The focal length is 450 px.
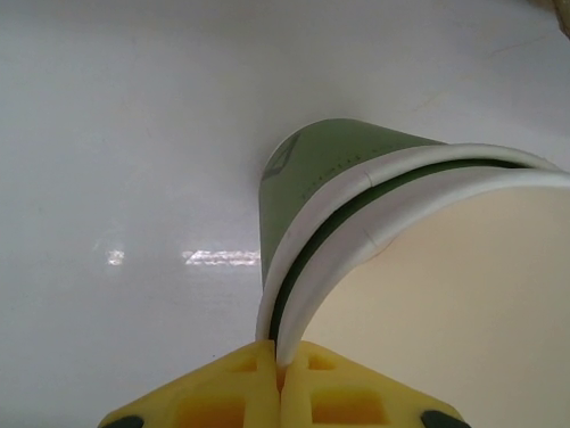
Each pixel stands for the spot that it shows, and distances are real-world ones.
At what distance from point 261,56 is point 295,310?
0.465 ft

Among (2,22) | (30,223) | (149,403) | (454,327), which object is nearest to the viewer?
(149,403)

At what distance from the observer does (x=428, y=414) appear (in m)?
0.064

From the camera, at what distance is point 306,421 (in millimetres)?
63

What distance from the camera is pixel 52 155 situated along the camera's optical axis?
19.2 centimetres

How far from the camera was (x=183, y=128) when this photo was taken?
0.196 meters

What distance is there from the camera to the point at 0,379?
22.5 cm

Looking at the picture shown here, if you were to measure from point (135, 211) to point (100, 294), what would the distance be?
4.7 cm

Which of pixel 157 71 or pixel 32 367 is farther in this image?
pixel 32 367

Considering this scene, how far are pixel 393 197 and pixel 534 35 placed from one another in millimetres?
180

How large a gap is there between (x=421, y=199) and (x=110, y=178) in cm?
16.1

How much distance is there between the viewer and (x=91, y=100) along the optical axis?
0.186m

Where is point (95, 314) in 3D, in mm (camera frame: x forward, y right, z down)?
(220, -94, 50)

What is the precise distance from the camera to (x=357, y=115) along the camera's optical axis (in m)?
0.207

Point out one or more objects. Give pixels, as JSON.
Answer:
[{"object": "green cup", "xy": [308, 172]}]

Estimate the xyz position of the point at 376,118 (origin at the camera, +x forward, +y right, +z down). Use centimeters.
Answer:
(20.8, 4.2, -4.4)

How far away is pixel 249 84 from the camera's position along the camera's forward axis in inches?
7.65

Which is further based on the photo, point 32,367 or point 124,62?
point 32,367
